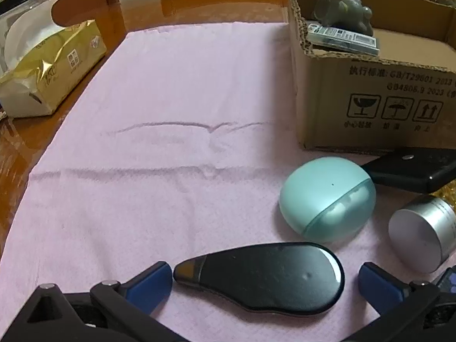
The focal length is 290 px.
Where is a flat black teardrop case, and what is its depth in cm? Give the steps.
Position in the image: (265, 279)
Endpoints: (258, 244), (258, 312)
Apparent size = 312 − 244 = 68 px
Physical size ≈ 3.3 cm
Depth = focal length × physical size ÷ apparent size = 290 × 3.3 ÷ 68 = 14.1 cm
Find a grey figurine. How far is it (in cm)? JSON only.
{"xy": [343, 12], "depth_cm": 27.8}
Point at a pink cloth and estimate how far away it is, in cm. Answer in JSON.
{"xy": [153, 176], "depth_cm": 18.9}
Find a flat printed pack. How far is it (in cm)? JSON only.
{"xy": [343, 38], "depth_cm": 25.9}
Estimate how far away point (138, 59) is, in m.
0.294
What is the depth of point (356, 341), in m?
0.062
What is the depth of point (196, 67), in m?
0.273
